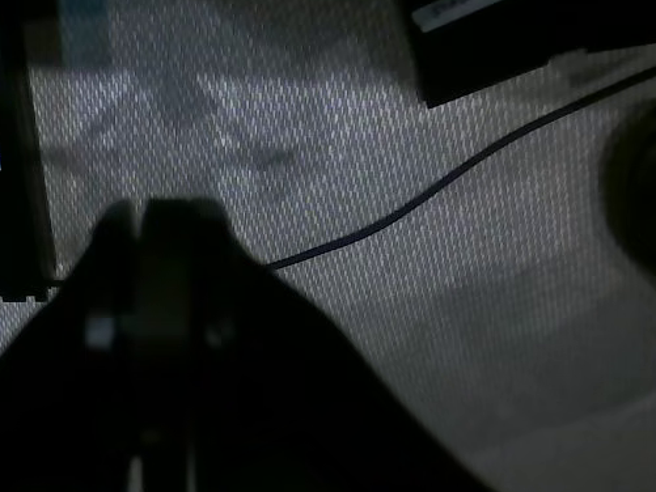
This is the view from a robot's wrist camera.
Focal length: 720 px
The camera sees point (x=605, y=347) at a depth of 35.2 inches.
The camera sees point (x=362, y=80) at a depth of 27.3 inches.
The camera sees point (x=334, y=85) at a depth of 27.1 inches.
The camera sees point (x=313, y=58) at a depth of 26.5 inches.
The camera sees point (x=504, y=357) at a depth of 34.6 inches.
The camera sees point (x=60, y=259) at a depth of 28.7 inches.
